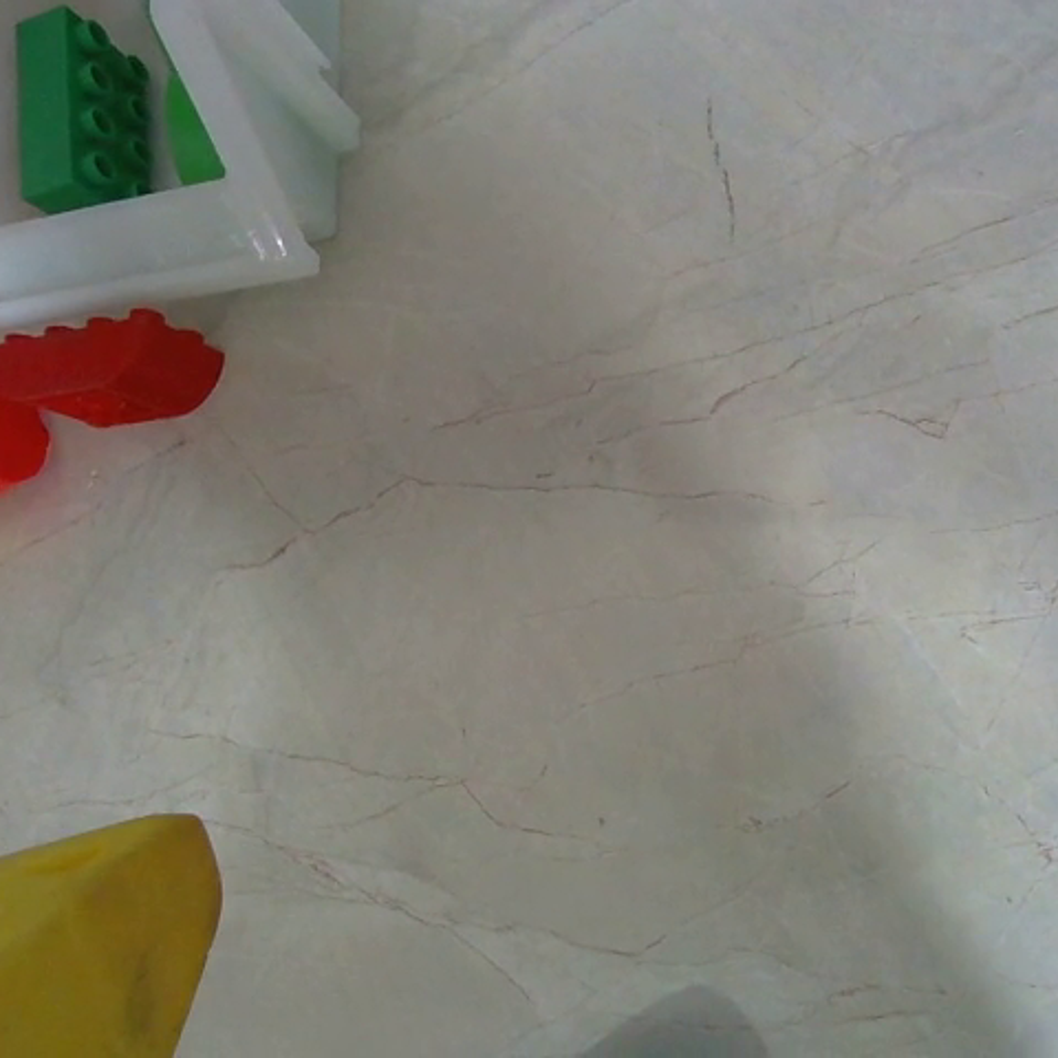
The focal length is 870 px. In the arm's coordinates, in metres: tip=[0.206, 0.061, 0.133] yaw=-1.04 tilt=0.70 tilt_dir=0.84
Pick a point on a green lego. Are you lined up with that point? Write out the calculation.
Green lego: pixel (82, 93)
Spot straight below the gripper: (770, 776)
Offset right in the image ≈ -0.201 m
Offset up in the image ≈ 0.205 m
Image right, in the arm's axes = (cos(yaw), sin(yaw)) = (cos(-1.04), sin(-1.04)) = (0.506, -0.862)
Image up, in the arm's axes = (-sin(yaw), cos(yaw)) = (0.862, 0.506)
Move = offset right × image right + offset up × image up = -0.201 × (0.506, -0.862) + 0.205 × (0.862, 0.506) = (0.075, 0.277) m
Target = tip + move = (0.206, 0.061) + (0.075, 0.277) = (0.281, 0.338) m
Distance to move = √(0.075² + 0.277²) = 0.287 m
Lined up (within 0.02 m)? 0.287 ≥ 0.02, so no
